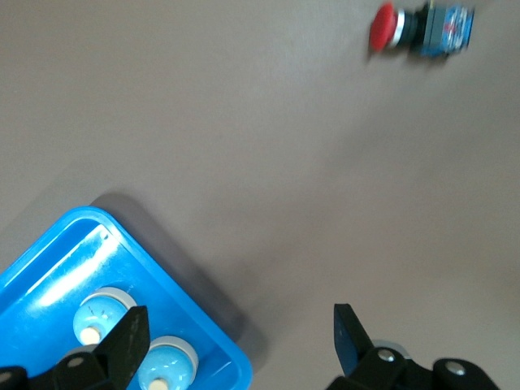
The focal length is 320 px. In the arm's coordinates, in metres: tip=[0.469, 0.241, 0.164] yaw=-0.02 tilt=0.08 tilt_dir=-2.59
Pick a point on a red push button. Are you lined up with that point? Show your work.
Red push button: at (422, 27)
Where the gripper would land: (260, 226)
Error right in the picture ≈ 0.145 m
Error up in the picture ≈ 0.186 m
Picture right, in the arm's axes = (cos(yaw), sin(yaw)) = (cos(-0.02), sin(-0.02)) = (1.000, -0.020)
Picture up, in the arm's axes = (-sin(yaw), cos(yaw)) = (0.020, 1.000)
Move = error right × picture right + error up × picture up = 0.145 × (1.000, -0.020) + 0.186 × (0.020, 1.000) = (0.149, 0.183) m
New position = tip + move = (0.469, 0.241) + (0.149, 0.183) = (0.618, 0.424) m
Distance to move = √(0.149² + 0.183²) = 0.236 m
Lined up (within 0.02 m)? 0.236 ≥ 0.02, so no
